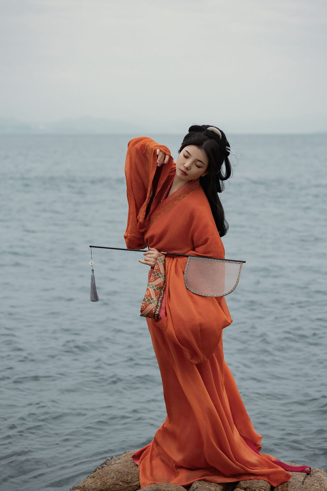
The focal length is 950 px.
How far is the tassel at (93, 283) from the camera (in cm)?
420.0
